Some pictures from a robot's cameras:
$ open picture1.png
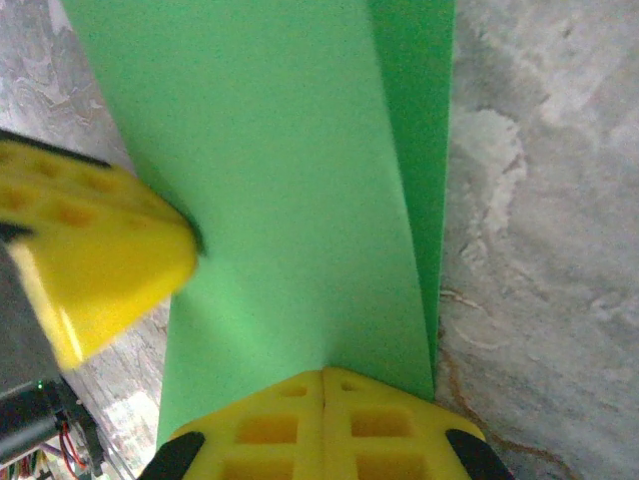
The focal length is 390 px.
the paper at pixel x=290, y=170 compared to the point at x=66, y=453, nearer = paper at pixel x=290, y=170
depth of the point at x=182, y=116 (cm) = 10.0
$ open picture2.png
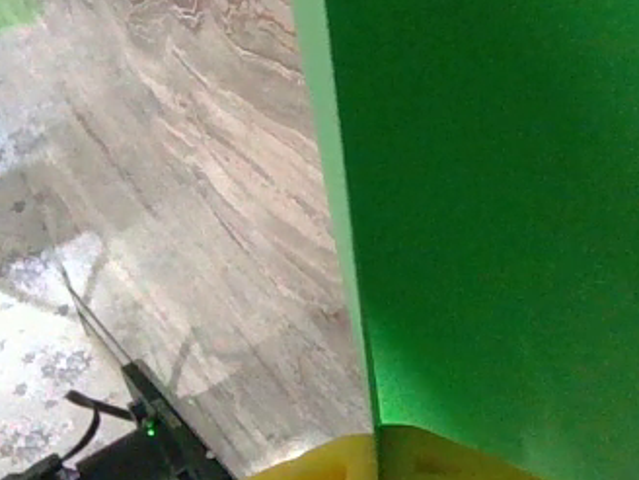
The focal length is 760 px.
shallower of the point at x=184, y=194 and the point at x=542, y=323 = point at x=542, y=323
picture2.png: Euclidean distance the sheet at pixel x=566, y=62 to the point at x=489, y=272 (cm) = 3.0
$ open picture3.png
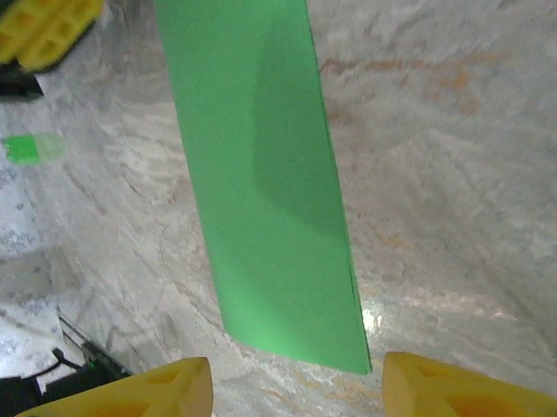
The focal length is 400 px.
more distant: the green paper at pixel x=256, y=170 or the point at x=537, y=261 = green paper at pixel x=256, y=170
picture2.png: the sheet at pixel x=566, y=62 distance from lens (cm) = 8.4
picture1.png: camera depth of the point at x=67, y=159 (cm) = 11.0
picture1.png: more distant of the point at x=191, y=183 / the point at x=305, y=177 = point at x=191, y=183
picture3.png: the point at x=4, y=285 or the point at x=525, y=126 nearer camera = point at x=525, y=126
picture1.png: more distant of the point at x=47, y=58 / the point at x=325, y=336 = point at x=47, y=58
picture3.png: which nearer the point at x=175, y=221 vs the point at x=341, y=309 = point at x=341, y=309
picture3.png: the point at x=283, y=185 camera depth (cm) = 15.8
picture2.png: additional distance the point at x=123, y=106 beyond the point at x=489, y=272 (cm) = 20.0
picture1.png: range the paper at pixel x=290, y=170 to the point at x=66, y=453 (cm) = 49.7
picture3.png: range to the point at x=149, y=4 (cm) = 21.1
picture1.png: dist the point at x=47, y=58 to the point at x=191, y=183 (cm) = 11.8
